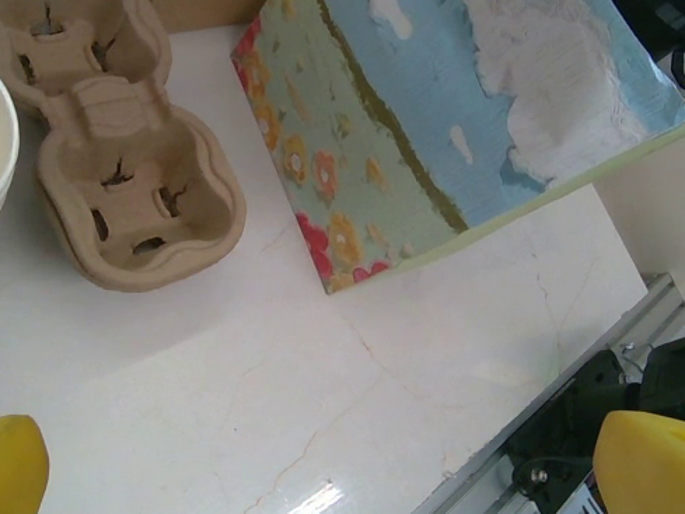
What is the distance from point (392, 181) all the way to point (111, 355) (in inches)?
7.76

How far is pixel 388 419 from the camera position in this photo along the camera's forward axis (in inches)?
16.47

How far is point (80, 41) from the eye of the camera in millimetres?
345

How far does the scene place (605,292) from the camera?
25.20 inches

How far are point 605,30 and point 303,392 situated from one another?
280 mm

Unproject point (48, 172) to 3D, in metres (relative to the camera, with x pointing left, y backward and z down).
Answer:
(0.151, -0.272, -0.043)

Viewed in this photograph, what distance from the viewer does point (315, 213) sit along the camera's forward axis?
15.99 inches

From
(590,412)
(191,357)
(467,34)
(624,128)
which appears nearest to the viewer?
(624,128)

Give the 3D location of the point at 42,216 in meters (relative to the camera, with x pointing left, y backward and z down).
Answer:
(0.179, -0.318, -0.024)

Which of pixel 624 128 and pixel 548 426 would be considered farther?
pixel 548 426

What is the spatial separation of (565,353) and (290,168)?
0.342 metres

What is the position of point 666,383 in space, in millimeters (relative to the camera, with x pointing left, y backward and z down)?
(-252, -444, 98)

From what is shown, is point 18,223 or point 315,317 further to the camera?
point 315,317

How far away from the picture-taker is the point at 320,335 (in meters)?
0.405

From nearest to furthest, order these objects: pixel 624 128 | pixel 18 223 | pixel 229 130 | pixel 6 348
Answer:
1. pixel 624 128
2. pixel 6 348
3. pixel 18 223
4. pixel 229 130

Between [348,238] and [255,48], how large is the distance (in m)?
0.157

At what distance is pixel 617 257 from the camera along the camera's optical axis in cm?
67.7

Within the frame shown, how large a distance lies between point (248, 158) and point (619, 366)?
446 mm

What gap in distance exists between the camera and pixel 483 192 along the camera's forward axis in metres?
0.285

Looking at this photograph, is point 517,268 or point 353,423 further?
point 517,268

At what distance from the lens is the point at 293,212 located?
0.426 m

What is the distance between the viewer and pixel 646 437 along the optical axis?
3.32 inches

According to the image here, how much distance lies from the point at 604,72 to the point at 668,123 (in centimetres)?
3.2
